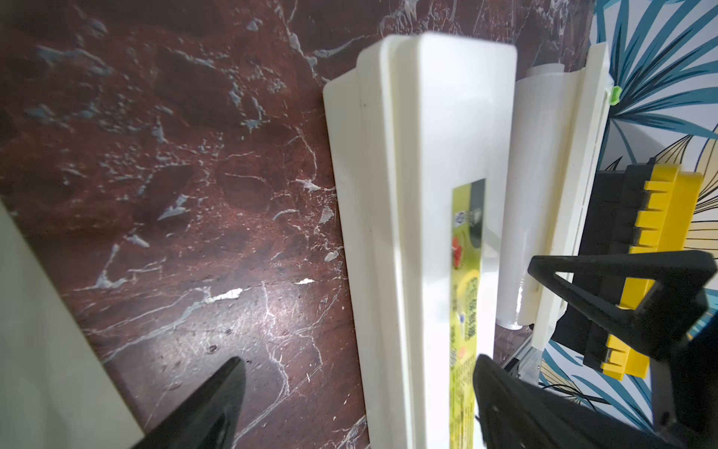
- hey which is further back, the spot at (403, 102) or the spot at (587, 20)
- the spot at (587, 20)
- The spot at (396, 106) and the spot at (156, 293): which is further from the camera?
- the spot at (156, 293)
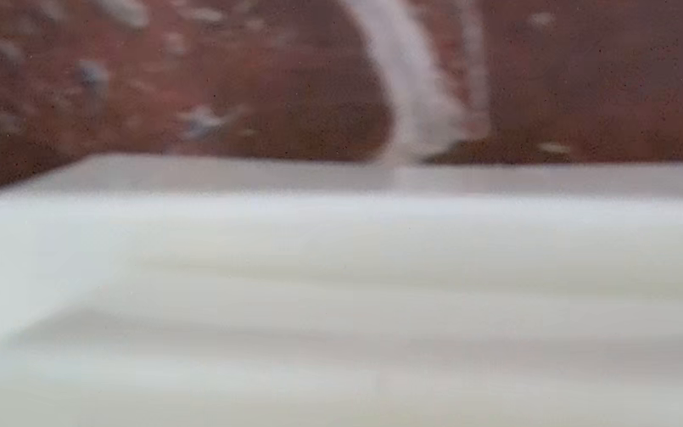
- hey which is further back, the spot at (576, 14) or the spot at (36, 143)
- the spot at (36, 143)
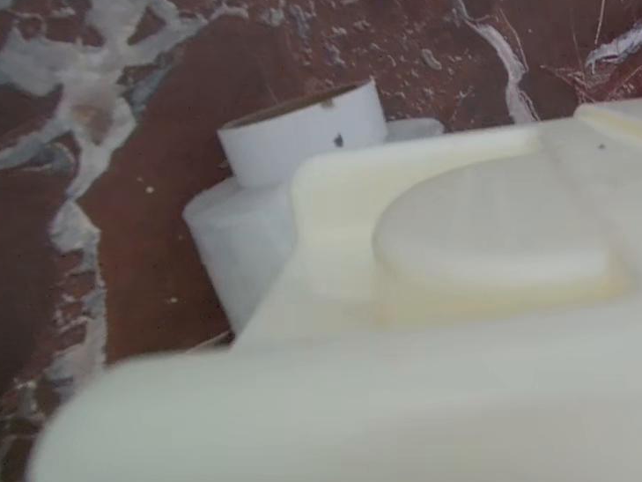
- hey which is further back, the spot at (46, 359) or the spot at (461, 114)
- the spot at (461, 114)
